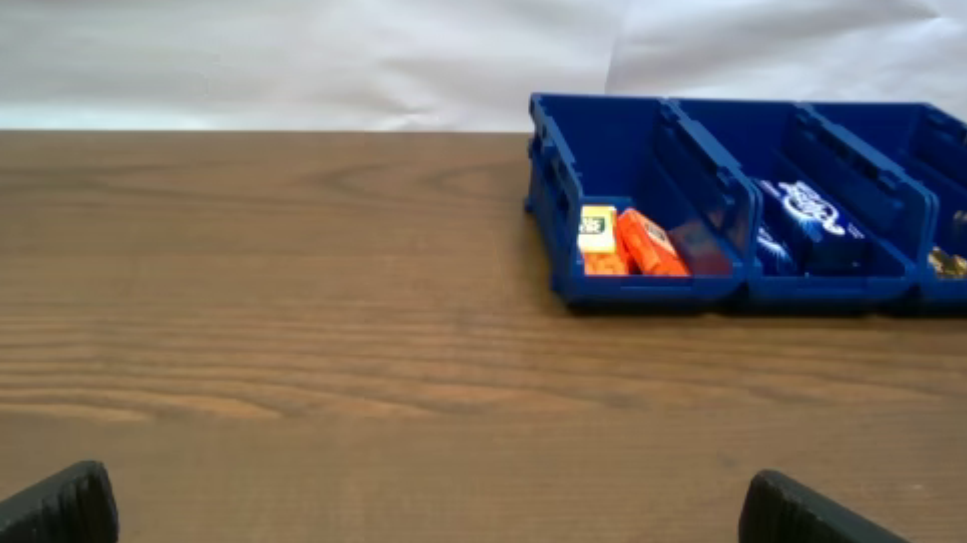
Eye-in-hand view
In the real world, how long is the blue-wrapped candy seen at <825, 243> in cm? 8.3 cm
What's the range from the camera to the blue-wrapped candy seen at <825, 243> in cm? 37.8 cm
